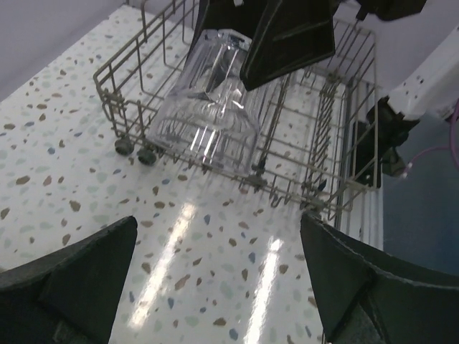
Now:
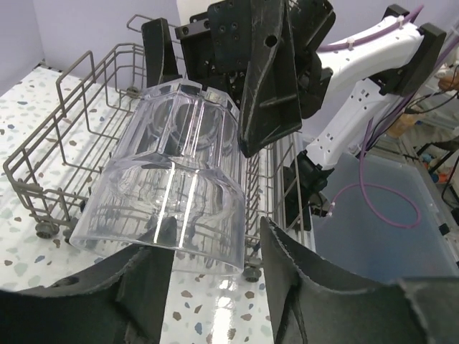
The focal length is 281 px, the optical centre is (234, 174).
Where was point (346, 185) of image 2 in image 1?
[428, 149]
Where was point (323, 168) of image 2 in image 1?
[405, 118]
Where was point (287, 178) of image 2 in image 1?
[360, 127]
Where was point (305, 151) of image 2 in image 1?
[386, 97]
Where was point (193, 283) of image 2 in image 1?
[251, 217]
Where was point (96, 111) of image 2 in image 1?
[172, 48]
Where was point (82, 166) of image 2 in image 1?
[156, 95]
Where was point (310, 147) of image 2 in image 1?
[394, 93]
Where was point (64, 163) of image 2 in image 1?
[141, 92]
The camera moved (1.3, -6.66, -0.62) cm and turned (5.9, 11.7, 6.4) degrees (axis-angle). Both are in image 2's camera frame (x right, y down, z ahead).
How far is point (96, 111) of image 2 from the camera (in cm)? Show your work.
Same point in image 1: (172, 48)
Lens distortion: small
With the camera's turn undone = (172, 48) rotated by (-5.9, -11.7, -6.4) degrees = (99, 85)
Shift in y = 85 - 111 = -26 px
Pixels from centre = 85 - 174 = -89 px
Depth = (focal length * move down - pixels from centre * move ahead) / shift = (281 * (-6.66) - (-89) * (-0.62)) / (-26) = (-1871.46 - 55.18) / (-26) = -1926.64 / (-26) = 74.1 cm
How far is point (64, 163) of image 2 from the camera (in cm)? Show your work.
Same point in image 1: (141, 92)
Lens distortion: small
With the camera's turn undone = (141, 92) rotated by (-5.9, -11.7, -6.4) degrees = (67, 131)
Shift in y = 131 - 163 = -32 px
Pixels from centre = 131 - 174 = -43 px
Depth = (focal length * move down - pixels from centre * move ahead) / shift = (281 * (-6.66) - (-43) * (-0.62)) / (-32) = (-1871.46 - 26.66) / (-32) = -1898.12 / (-32) = 59.3 cm
